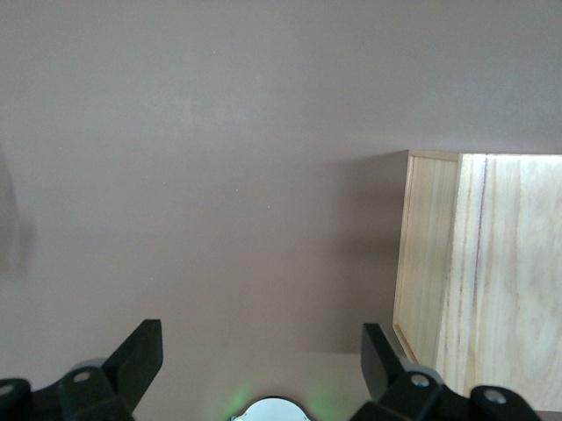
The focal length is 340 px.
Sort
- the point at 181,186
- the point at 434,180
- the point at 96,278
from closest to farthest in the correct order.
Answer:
the point at 434,180 < the point at 181,186 < the point at 96,278

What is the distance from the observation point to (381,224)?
63.4cm

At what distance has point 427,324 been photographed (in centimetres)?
49.6

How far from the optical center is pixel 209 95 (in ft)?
1.982

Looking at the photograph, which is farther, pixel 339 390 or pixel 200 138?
pixel 339 390

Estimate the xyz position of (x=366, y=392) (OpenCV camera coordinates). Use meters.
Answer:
(0.173, 0.374, 0.708)

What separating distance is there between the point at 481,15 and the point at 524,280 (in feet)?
1.419

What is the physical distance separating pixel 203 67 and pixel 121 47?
0.491 feet

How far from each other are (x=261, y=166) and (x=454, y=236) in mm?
346

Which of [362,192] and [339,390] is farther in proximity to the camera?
[339,390]

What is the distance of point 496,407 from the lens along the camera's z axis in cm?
9.8

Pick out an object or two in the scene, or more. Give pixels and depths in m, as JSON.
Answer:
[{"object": "box", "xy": [479, 273], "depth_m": 0.426}]

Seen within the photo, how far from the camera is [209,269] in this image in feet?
2.201

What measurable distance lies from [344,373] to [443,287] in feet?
1.172

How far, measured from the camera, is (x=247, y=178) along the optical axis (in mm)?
631

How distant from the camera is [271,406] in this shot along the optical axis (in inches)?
27.61

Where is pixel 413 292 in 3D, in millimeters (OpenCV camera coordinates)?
(216, 131, 565)

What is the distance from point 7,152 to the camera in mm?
644
